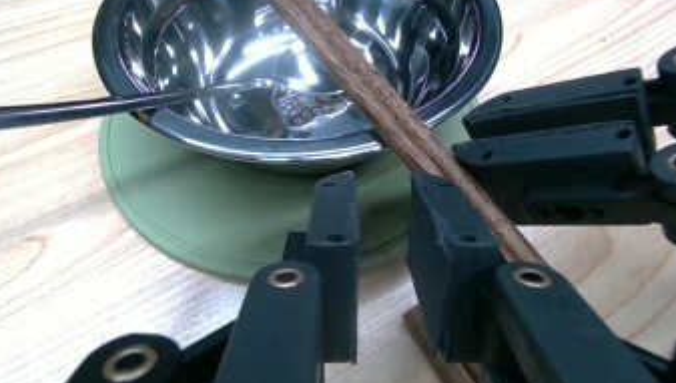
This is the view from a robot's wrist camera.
### Tell me the distance between the camera and point (496, 147). No need to be exact.
Approx. 10 cm.

### camera to point (608, 281) distance pls
No need to be exact.
Approx. 15 cm.

### Give an estimate of the distance between point (478, 15) and point (348, 231). No need to be exact.
Approx. 12 cm.

